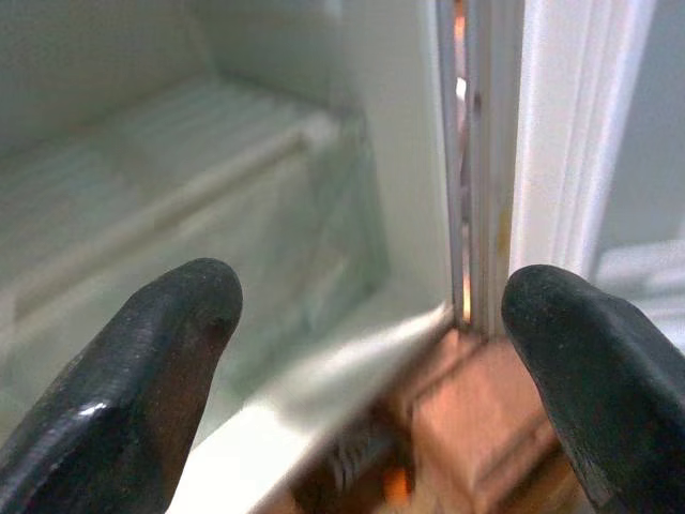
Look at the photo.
Depth estimate for the point at (377, 152), please.
=> Approx. 421mm.
For the log: distance between the point at (466, 156) and the point at (265, 197)?
=> Approx. 169mm.
Tell me how far into the scene the point at (473, 332) sits, measured from the camera.
=> Approx. 519mm.
Distance from the point at (585, 228) to the point at (256, 442)?
=> Approx. 350mm.
How far apart are the point at (473, 332) and the point at (377, 152) in real space, point to point?
=> Approx. 248mm.
In this picture, how far from the camera is the point at (256, 442)?
=> Approx. 428mm.
i need the depth for the point at (265, 197)
=> Approx. 365mm.
Report the depth value at the point at (466, 156).
=> Approx. 357mm.
